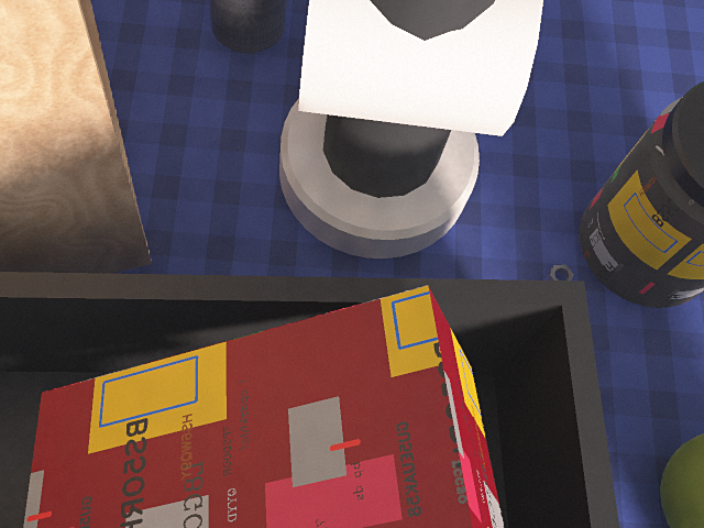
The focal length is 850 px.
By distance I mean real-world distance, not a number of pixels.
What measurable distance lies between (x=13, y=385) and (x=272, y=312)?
0.568ft

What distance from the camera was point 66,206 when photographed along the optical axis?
40.9cm

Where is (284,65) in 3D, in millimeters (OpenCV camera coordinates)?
(-45, -132, 564)

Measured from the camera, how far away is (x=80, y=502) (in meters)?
0.301

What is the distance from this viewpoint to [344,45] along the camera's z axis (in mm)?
366

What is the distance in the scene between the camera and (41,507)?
1.001 ft

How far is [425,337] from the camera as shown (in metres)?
0.289

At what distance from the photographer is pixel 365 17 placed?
0.361 meters

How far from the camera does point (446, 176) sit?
0.502 metres

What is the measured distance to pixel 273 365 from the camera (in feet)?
0.998

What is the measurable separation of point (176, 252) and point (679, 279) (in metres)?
0.287

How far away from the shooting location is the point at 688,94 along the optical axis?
43.0 cm

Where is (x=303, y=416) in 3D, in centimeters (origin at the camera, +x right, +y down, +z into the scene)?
(-1.7, 5.2, 28.9)

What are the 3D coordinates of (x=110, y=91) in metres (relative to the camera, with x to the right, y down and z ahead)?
(-0.151, -0.108, 0.524)
